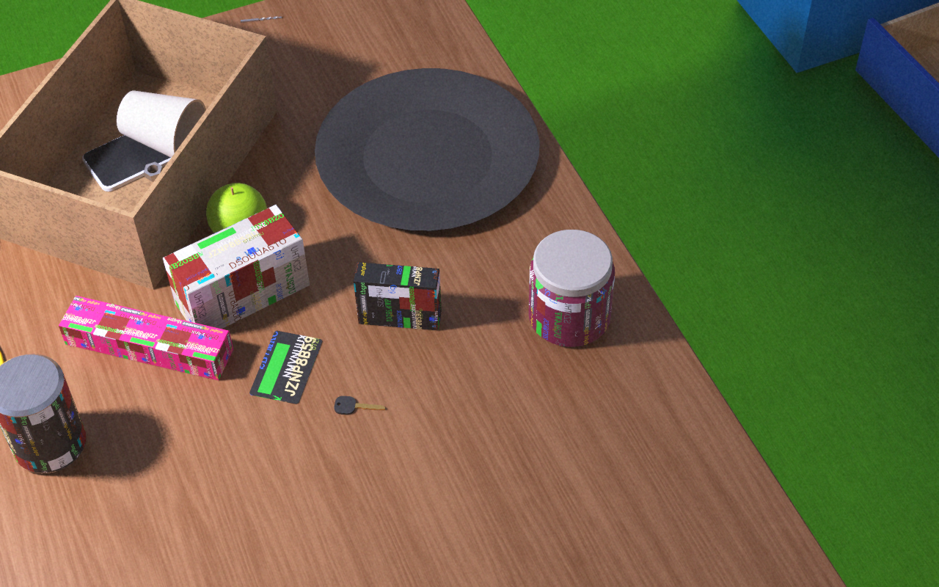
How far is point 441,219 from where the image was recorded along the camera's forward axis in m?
1.707

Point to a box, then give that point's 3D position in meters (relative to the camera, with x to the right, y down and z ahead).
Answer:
(238,270), at (-0.242, -0.024, 1.581)

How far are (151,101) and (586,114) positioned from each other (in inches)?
47.99

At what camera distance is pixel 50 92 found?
1.716 meters

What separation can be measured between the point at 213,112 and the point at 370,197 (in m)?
0.200

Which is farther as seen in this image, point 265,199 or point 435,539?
point 265,199

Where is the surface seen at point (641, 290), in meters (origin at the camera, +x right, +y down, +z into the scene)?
(0.188, -0.004, 1.658)

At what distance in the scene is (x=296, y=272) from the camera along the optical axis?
163.9cm

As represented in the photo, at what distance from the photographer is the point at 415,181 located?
175.8cm

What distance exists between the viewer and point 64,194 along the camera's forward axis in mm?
1596

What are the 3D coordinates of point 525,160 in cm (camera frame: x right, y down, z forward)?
(6.5, -15.5, 175.9)

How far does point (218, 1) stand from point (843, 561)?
1.638 meters

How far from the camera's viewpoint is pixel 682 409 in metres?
1.560

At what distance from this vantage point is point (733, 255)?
258.9cm

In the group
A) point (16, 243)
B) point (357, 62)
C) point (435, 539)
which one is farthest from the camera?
point (357, 62)

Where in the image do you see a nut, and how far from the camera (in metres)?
[150, 169], 1.762 metres

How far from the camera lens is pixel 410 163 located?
5.824ft

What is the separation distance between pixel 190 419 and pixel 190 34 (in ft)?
1.615
